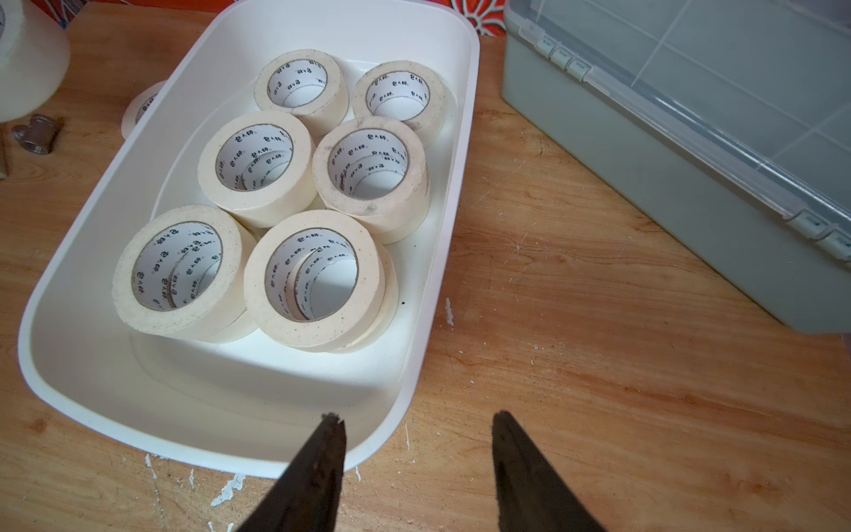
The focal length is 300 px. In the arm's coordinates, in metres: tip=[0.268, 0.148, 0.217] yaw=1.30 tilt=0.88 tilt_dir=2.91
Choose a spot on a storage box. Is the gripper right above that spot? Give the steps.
Storage box: pixel (692, 96)
Spot straight below the gripper: (427, 411)
Offset right in the picture ≈ 0.215 m
Offset up in the picture ≈ 0.215 m
Picture right, in the arm's axes = (cos(yaw), sin(yaw)) = (cos(1.30), sin(1.30)) = (0.267, 0.964)
Picture up, in the arm's axes = (-sin(yaw), cos(yaw)) = (-0.964, 0.267)
Move = offset right × picture right + offset up × picture up = 0.215 × (0.267, 0.964) + 0.215 × (-0.964, 0.267) = (-0.150, 0.265) m
Target = tip + move = (0.268, 0.148) + (-0.150, 0.265) = (0.118, 0.413) m
Length of the move = √((-0.150)² + 0.265²) = 0.305 m
Lined up (within 0.02 m)? 0.305 ≥ 0.02, so no
